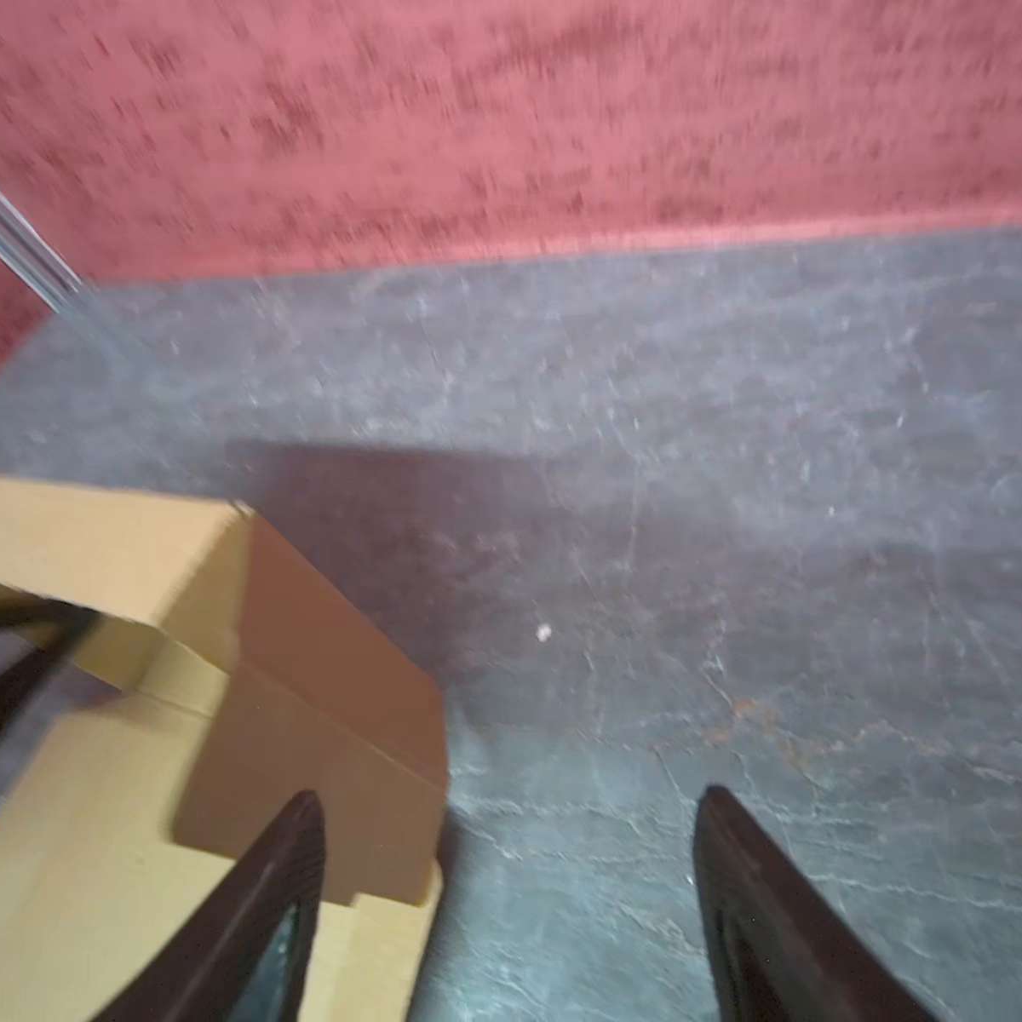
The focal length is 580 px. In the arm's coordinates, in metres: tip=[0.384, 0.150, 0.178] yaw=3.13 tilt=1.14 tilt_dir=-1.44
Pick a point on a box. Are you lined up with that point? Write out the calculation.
Box: pixel (274, 700)
Where the gripper would land if it went straight down: (621, 903)
Gap right in the picture ≈ -0.071 m
Gap up in the picture ≈ 0.036 m
Picture right, in the arm's axes = (cos(yaw), sin(yaw)) = (cos(3.13), sin(3.13)) = (-1.000, 0.012)
Picture up, in the arm's axes = (-sin(yaw), cos(yaw)) = (-0.012, -1.000)
Move = gap right · picture right + gap up · picture up = -0.071 · (-1.000, 0.012) + 0.036 · (-0.012, -1.000) = (0.071, -0.037) m
Goal = tip + move = (0.384, 0.150) + (0.071, -0.037) = (0.455, 0.113) m
Distance to move = √(0.071² + (-0.037)²) = 0.080 m
Lined up (within 0.02 m)? 0.080 ≥ 0.02, so no
